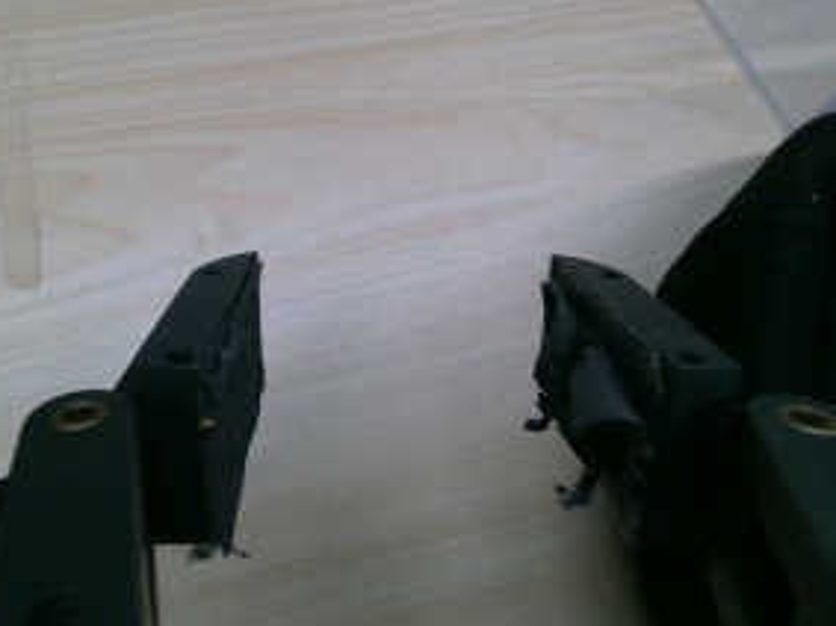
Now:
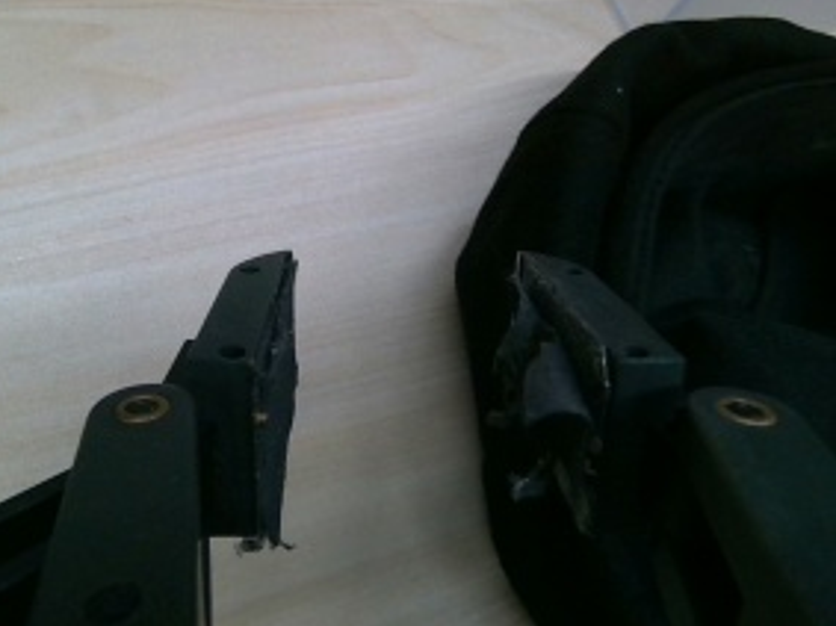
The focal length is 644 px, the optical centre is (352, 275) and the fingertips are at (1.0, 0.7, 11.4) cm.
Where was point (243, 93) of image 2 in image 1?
[367, 207]
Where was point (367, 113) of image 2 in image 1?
[499, 222]
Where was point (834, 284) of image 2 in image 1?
out of view
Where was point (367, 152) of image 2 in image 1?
[501, 264]
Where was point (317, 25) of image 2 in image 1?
[439, 131]
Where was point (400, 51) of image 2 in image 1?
[529, 153]
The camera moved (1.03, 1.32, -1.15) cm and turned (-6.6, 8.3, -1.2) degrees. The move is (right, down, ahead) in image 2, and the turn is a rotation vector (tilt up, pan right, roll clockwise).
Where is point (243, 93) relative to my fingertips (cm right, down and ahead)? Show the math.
In image 1: (367, 207)
Lens distortion: small
With the camera's turn undone = (367, 207) rotated by (6.6, -8.3, 1.2) degrees = (275, 129)
Parallax in y = 129 − 93 = 36 px
Pixels from centre = 129 − 275 = -146 px
Depth = (focal length × move down − pixels from centre × move ahead) / parallax = (644 × 1.32 − (-146) × (-1.15)) / 36 = (850.08 − 167.9) / 36 = 682.18 / 36 = 18.9 cm
Right of the camera = (x − centre x) × depth / focal length = (243 − 352) × 18.9 / 644 = -3.2 cm
Down from the camera = (y − centre y) × depth / focal length = (93 − 275) × 18.9 / 644 = -5.3 cm
From the fingertips = (right, down, depth) − fingertips = (-3.2, -5.3, 18.9) − (1.0, 0.7, 11.4) = (-4.2, -6.0, 7.5) cm
Between the fingers? no
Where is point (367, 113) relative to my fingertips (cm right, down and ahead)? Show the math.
In image 1: (499, 222)
Lens distortion: small
With the camera's turn undone = (499, 222) rotated by (6.6, -8.3, 1.2) degrees = (407, 150)
Parallax in x = 407 − 367 = 40 px
Pixels from centre = 407 − 352 = 55 px
Depth = (focal length × move right − pixels from centre × move ahead) / parallax = (644 × 1.03 − 55 × (-1.15)) / 40 = (663.32 − (-63.25)) / 40 = 726.57 / 40 = 18.2 cm
Right of the camera = (x − centre x) × depth / focal length = (367 − 352) × 18.2 / 644 = 0.4 cm
Down from the camera = (y − centre y) × depth / focal length = (113 − 275) × 18.2 / 644 = -4.6 cm
From the fingertips = (right, down, depth) − fingertips = (0.4, -4.6, 18.2) − (1.0, 0.7, 11.4) = (-0.6, -5.3, 6.8) cm
Between the fingers? no
